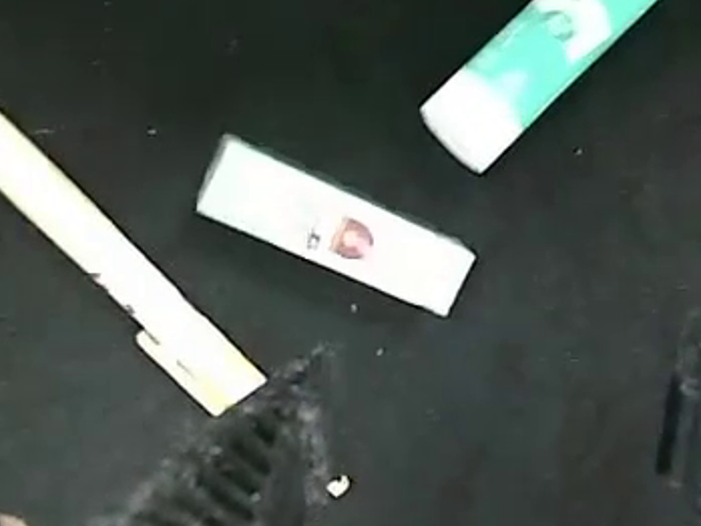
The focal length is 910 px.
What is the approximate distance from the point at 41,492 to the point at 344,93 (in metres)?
0.114

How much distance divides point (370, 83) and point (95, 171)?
0.064m

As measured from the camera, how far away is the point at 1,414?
0.210 m

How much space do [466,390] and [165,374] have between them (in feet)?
0.242

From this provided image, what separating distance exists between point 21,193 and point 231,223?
1.71 inches

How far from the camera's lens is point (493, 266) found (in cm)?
22.4

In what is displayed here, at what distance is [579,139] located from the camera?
0.222m

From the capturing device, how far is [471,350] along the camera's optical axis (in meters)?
0.228

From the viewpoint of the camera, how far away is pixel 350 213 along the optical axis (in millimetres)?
206

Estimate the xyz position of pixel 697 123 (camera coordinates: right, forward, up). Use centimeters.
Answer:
(8.9, 22.7, 3.6)

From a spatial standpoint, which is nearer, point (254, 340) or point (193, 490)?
point (193, 490)

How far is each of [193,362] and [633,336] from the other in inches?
4.45

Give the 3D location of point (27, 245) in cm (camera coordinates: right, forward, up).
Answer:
(-6.9, 20.3, 0.4)

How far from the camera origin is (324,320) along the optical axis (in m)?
0.219

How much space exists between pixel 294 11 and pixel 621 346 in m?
0.119

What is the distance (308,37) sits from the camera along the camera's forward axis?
0.205 m

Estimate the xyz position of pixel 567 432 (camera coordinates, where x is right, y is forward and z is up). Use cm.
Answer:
(5.7, 23.8, -4.5)

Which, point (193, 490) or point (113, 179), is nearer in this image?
point (193, 490)

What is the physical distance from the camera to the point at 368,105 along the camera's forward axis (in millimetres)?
211

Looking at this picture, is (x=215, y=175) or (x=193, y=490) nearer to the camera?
(x=193, y=490)

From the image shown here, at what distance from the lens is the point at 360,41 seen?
20.7 centimetres
